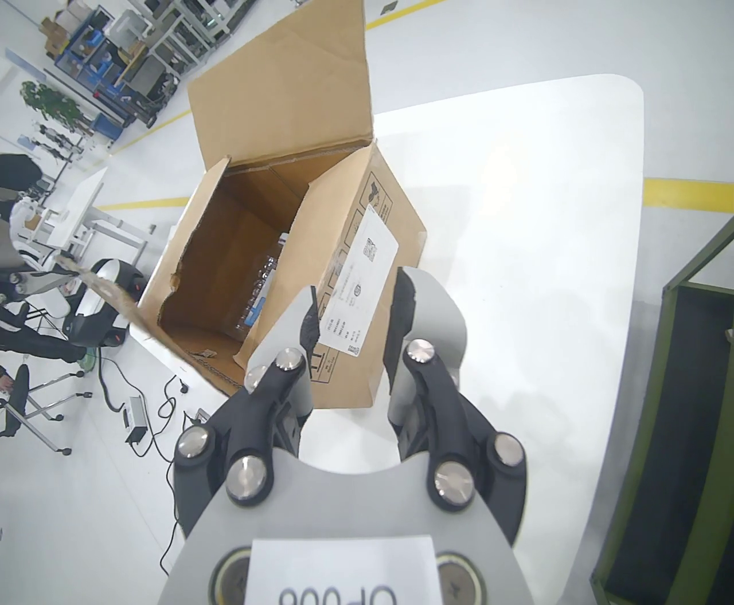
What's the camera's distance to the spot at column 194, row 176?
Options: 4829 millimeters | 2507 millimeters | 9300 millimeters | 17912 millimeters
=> 2507 millimeters
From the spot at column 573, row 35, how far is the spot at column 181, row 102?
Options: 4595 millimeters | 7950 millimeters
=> 4595 millimeters
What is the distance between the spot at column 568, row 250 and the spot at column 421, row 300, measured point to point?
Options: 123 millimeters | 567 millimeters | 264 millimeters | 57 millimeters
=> 264 millimeters
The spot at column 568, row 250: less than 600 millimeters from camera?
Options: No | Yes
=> Yes
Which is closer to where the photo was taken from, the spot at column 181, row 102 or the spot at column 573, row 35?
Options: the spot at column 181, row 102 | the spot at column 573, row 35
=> the spot at column 573, row 35
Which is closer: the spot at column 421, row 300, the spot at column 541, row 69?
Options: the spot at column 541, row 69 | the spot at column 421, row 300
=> the spot at column 421, row 300
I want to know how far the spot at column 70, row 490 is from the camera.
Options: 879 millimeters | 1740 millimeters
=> 1740 millimeters
